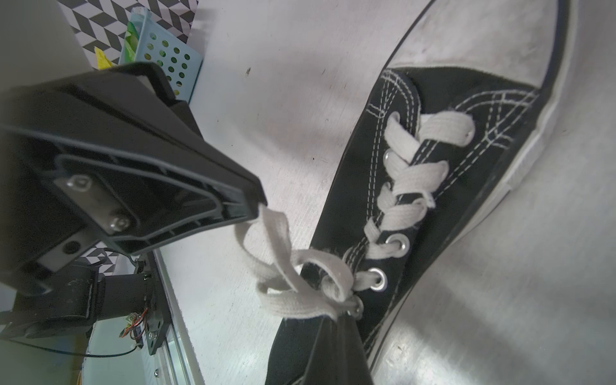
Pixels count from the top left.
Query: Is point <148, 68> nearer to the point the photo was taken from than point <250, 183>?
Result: no
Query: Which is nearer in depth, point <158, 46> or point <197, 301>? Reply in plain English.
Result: Point <197, 301>, I think.
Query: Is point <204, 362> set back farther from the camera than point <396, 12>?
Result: yes
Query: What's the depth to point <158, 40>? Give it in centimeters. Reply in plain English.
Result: Roughly 31.9 centimetres from the viewpoint.
